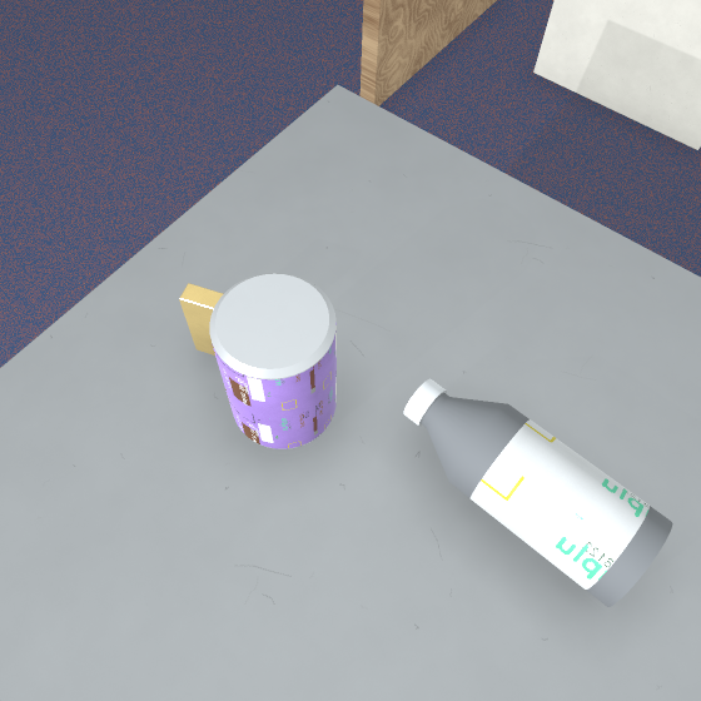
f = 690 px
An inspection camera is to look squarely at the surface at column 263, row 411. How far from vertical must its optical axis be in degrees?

90

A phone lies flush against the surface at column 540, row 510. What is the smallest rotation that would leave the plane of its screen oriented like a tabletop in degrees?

43

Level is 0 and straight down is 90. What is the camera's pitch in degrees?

59

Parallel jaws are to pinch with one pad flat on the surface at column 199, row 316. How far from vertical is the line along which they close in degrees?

90

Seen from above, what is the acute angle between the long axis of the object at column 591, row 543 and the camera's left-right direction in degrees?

41

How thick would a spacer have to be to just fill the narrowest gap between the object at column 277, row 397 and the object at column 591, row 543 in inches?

1.9

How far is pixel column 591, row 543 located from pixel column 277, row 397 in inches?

7.8

